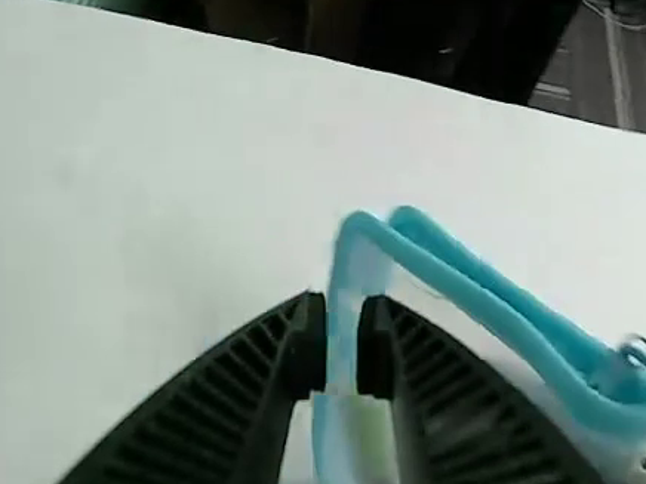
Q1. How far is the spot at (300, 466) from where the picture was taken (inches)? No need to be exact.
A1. 15 inches

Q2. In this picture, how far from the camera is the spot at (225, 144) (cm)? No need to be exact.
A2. 53 centimeters

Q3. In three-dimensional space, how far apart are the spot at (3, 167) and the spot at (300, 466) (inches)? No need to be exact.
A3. 12 inches

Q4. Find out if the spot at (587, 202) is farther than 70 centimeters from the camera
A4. no

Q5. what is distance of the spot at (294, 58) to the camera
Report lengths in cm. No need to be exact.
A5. 59 centimeters

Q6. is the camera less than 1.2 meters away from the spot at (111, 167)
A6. yes

